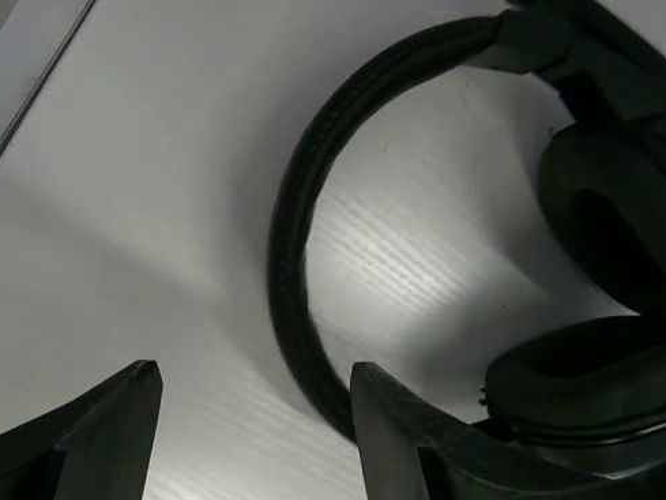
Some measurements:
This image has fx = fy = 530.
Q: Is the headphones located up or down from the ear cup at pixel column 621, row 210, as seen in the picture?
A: down
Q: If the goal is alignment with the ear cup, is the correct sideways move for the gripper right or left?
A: right
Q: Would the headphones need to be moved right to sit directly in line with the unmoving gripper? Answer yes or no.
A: no
